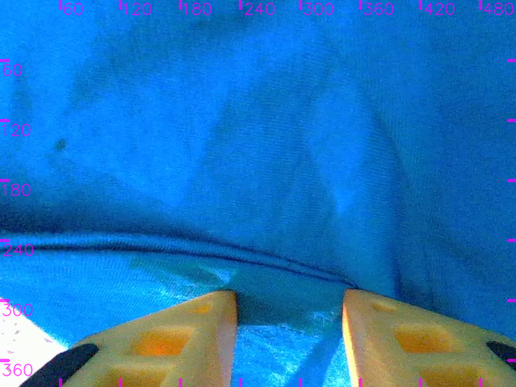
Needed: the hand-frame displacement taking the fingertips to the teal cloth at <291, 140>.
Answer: 0 millimetres right, 47 millimetres up, 1 millimetre forward
